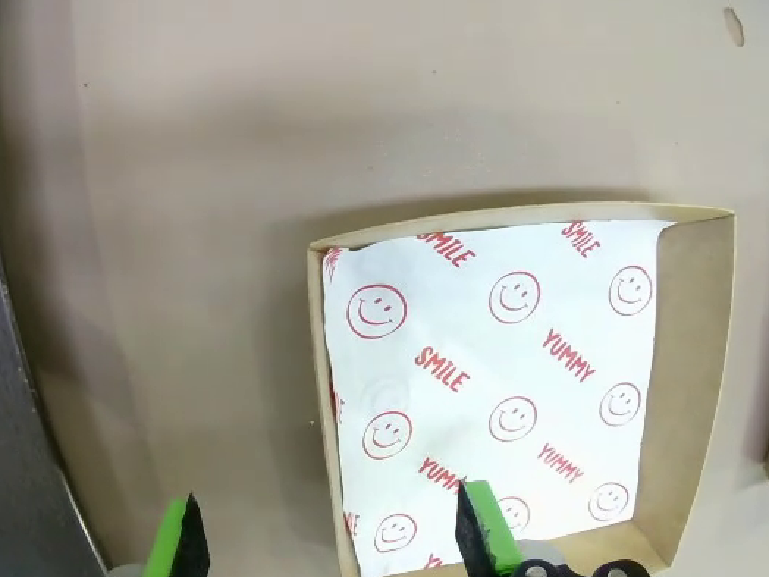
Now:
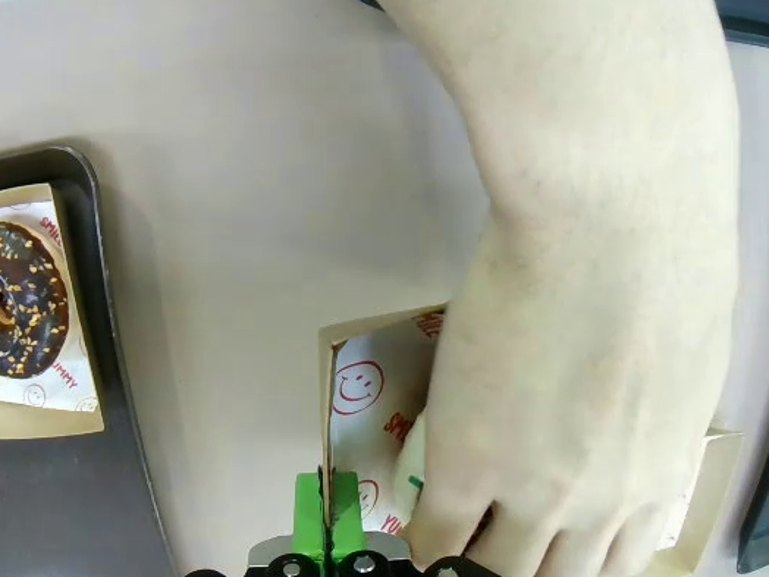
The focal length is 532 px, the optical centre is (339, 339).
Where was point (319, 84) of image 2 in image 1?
out of view
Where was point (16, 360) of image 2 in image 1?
out of view
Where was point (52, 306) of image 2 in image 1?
out of view
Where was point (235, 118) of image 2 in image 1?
out of view
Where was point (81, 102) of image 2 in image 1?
out of view
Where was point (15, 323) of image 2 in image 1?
out of view
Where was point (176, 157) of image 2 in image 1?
out of view
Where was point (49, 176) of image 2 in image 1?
out of view
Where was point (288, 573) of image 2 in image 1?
on the gripper
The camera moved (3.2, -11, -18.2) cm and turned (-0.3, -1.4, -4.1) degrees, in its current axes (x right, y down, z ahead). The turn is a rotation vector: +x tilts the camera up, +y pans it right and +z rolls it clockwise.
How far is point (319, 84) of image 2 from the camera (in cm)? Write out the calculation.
Match in image 1: out of view, so can't triangulate
Depth ≈ 26.9 cm
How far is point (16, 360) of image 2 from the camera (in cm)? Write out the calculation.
Match in image 1: out of view, so can't triangulate
Depth ≈ 26.7 cm
